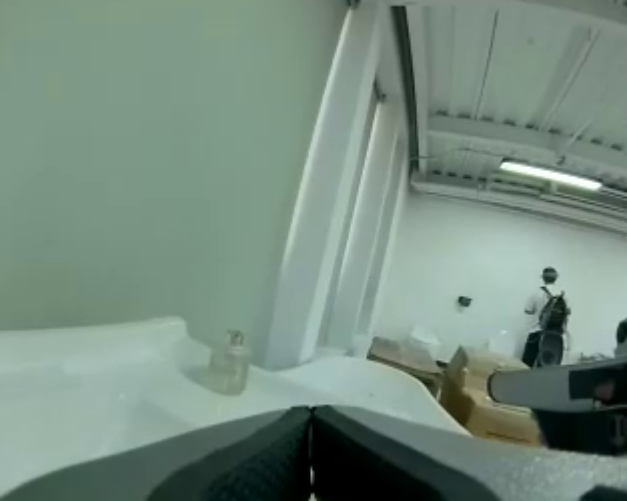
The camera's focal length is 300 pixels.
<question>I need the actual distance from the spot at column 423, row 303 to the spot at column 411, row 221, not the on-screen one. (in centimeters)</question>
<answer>127 cm.</answer>
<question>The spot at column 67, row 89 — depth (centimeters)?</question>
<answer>41 cm.</answer>
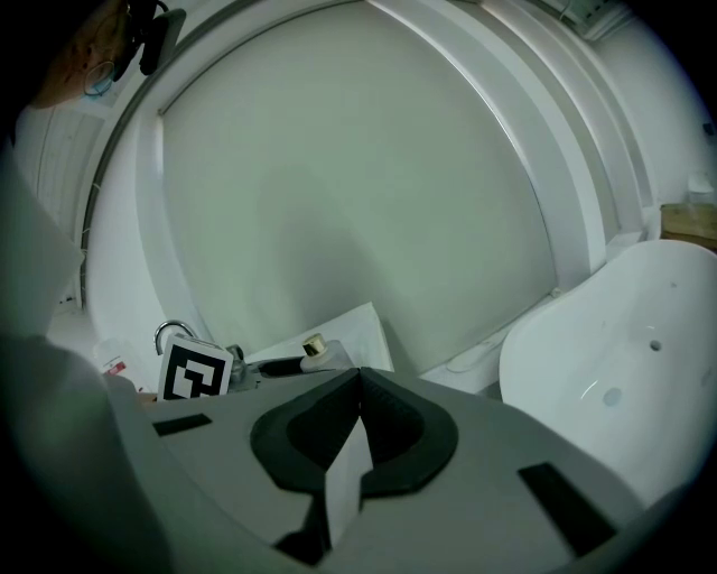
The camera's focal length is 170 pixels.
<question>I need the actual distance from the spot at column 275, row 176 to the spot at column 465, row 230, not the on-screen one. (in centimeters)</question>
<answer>68 cm.</answer>
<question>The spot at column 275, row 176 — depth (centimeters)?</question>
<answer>49 cm.</answer>
